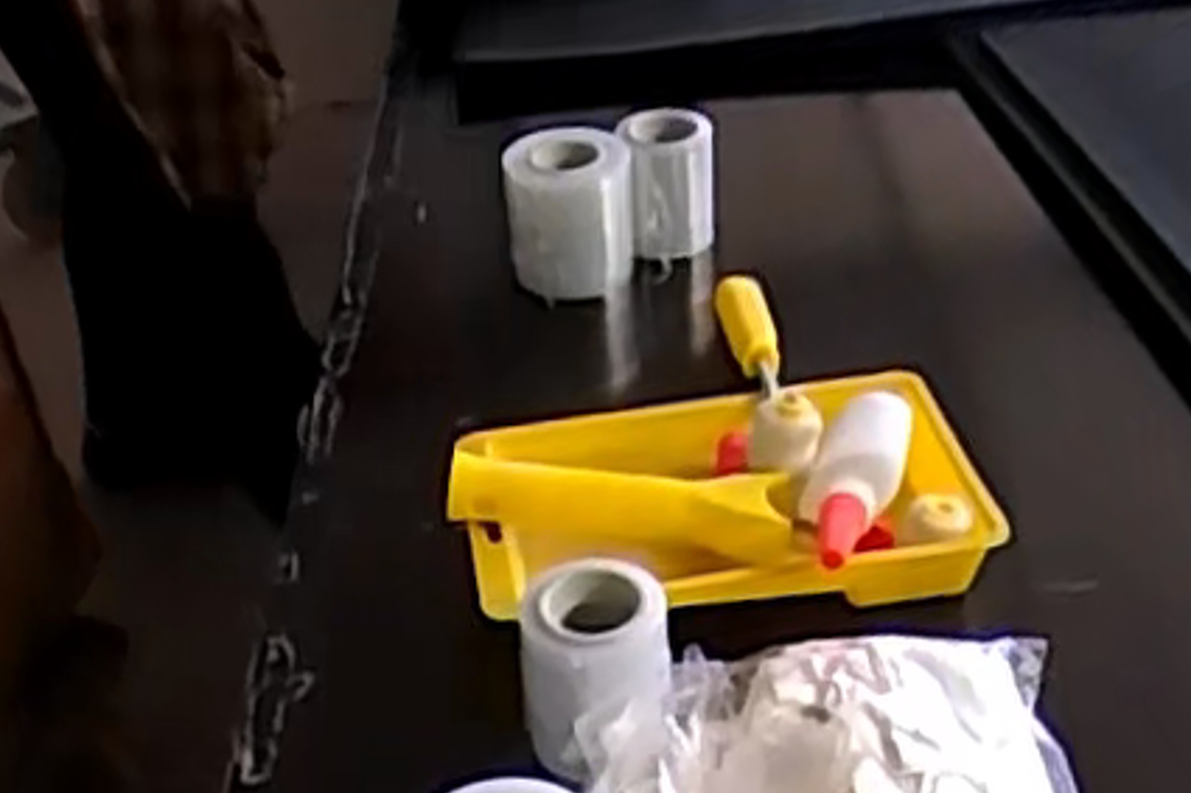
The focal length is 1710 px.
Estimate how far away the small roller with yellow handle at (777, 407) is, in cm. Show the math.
Opposite edges: (752, 276), (786, 476)
Physical span: about 8.8 cm
Span in pixels = sqrt((786 - 752)^2 + (476 - 276)^2) = 203 px
Distance = focal length * physical span / span in pixels = 1710 * 8.8 / 203 = 74.1 cm
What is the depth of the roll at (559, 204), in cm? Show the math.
Opposite edges: (566, 126), (566, 303)
Physical span: about 9.0 cm
Span in pixels = 303 - 126 = 177 px
Distance = focal length * physical span / span in pixels = 1710 * 9.0 / 177 = 86.9 cm
